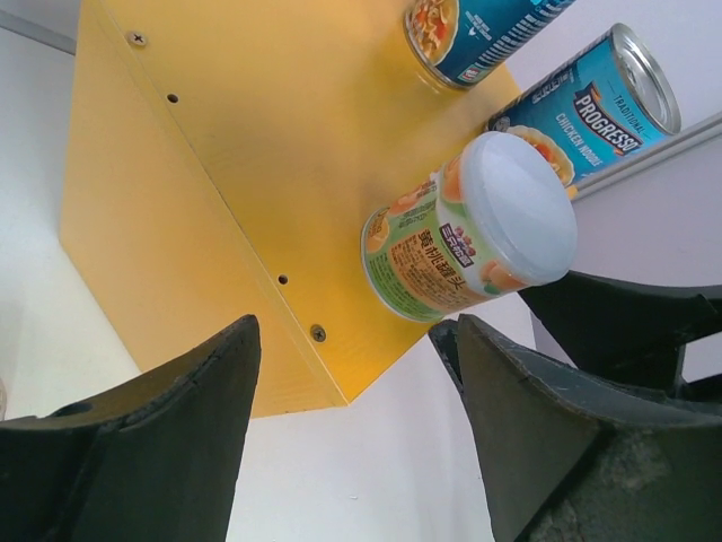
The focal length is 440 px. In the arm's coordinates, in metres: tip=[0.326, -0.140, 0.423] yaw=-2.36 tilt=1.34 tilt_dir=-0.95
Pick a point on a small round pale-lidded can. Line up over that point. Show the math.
Small round pale-lidded can: pixel (482, 232)
Where the gripper would land: (276, 361)
Gap right in the picture ≈ 0.054 m
Gap up in the picture ≈ 0.045 m
Picture right, in the arm's axes = (cos(yaw), sin(yaw)) = (cos(-2.36), sin(-2.36)) = (-0.710, -0.704)
Picture up, in the arm's axes = (-sin(yaw), cos(yaw)) = (0.704, -0.710)
Move = gap right · picture right + gap up · picture up = 0.054 · (-0.710, -0.704) + 0.045 · (0.704, -0.710) = (-0.007, -0.070) m
Target = tip + move = (0.326, -0.140) + (-0.007, -0.070) = (0.319, -0.210) m
Distance to move = √((-0.007)² + (-0.070)²) = 0.070 m
Lined up already (within 0.02 m)? 0.070 ≥ 0.02, so no
